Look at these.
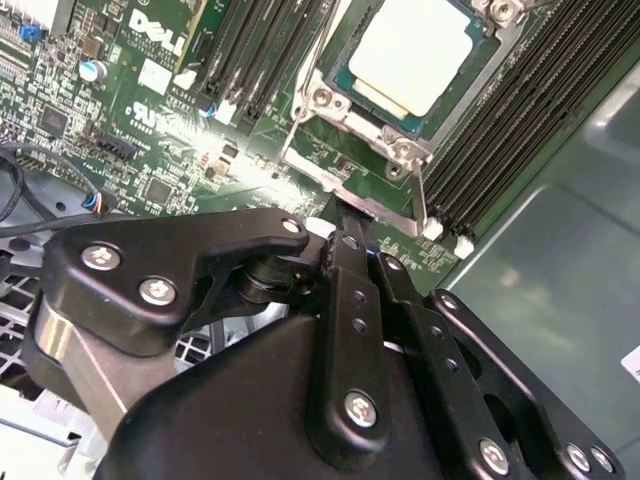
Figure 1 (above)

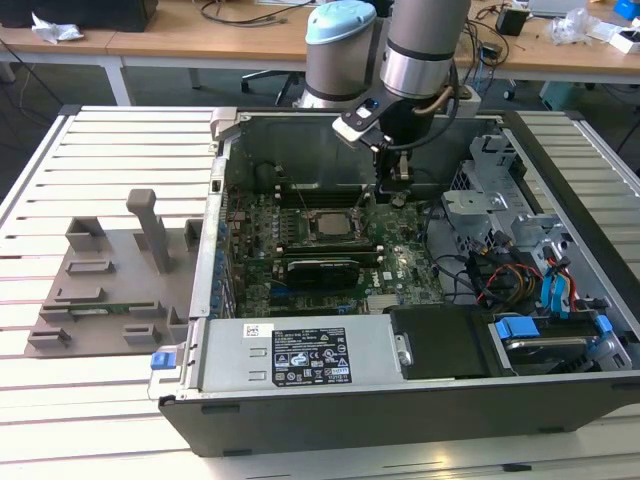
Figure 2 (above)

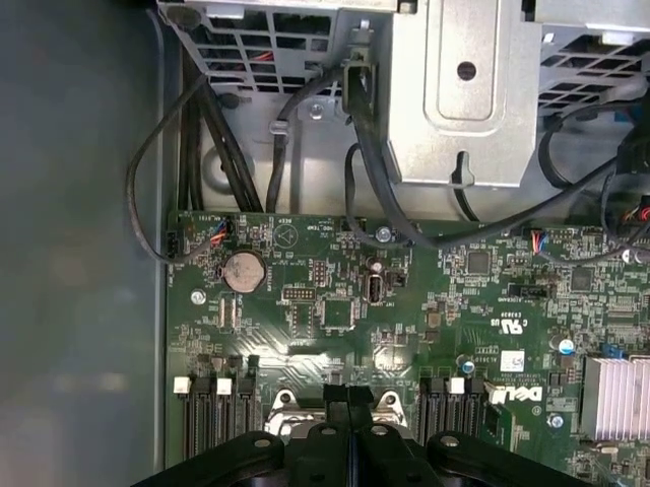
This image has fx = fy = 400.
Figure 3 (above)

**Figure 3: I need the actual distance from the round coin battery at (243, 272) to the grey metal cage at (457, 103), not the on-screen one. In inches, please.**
5.0 inches

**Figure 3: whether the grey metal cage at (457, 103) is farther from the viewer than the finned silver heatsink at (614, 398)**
No

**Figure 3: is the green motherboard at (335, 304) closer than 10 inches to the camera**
Yes

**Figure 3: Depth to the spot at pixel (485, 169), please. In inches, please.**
5.1 inches

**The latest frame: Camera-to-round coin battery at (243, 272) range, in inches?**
8.0 inches

